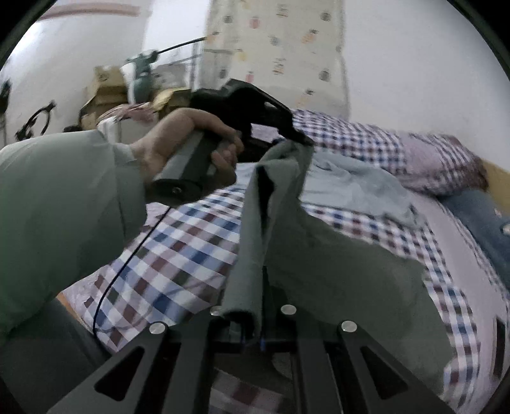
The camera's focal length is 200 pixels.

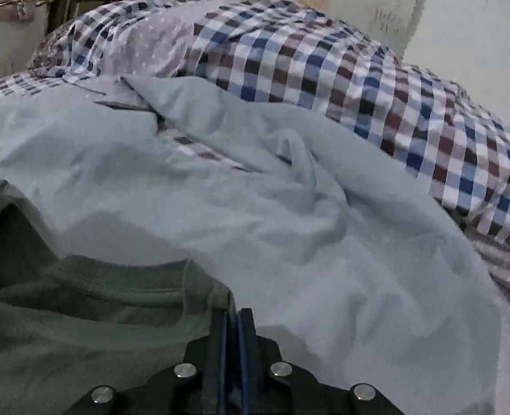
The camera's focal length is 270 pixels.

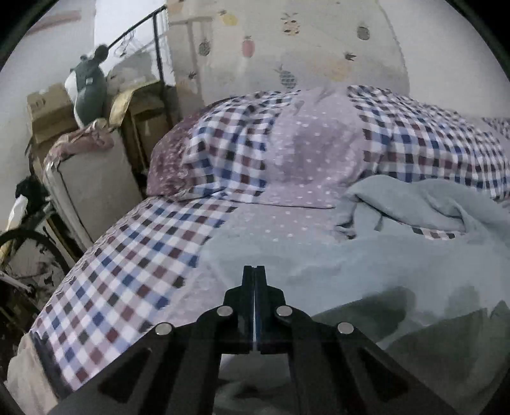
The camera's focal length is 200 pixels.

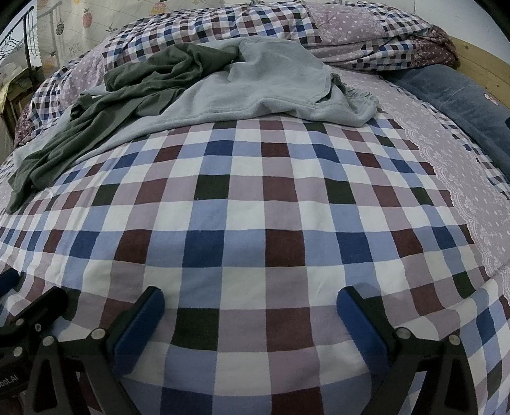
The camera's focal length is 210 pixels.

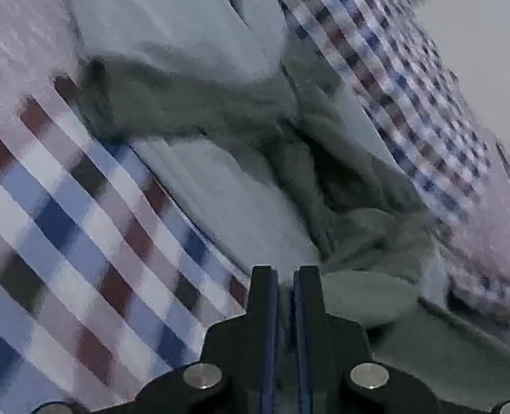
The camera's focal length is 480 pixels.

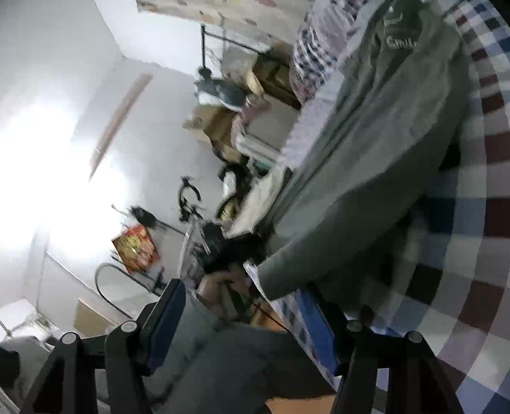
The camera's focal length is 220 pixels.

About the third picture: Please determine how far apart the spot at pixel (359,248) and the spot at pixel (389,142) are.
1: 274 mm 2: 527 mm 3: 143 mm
1
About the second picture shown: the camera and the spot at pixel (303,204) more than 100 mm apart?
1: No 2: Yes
2
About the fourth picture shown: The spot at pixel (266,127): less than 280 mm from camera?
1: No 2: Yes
2
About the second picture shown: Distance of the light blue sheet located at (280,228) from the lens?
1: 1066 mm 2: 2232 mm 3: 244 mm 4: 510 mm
3
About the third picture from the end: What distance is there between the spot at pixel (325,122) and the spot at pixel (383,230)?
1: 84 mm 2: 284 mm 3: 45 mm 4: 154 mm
4
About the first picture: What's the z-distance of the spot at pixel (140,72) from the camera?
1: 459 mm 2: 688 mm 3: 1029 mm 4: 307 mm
3
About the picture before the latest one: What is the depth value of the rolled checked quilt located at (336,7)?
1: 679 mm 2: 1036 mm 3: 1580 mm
1
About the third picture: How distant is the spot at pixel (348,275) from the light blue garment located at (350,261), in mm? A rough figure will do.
20 mm
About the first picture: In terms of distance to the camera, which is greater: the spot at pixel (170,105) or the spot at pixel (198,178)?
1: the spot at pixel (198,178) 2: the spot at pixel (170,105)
2
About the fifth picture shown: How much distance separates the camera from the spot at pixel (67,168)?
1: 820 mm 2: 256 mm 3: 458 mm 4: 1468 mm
2
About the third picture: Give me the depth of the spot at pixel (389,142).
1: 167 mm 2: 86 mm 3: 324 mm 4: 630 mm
3
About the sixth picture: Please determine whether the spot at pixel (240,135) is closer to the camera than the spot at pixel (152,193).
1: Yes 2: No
1
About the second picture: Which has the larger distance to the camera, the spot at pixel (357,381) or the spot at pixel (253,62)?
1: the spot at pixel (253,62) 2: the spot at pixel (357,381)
1
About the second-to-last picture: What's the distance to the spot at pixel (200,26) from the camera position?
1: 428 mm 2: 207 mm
1
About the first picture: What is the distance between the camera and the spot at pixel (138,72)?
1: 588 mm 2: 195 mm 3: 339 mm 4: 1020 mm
4
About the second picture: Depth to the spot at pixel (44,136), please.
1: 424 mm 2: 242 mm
2
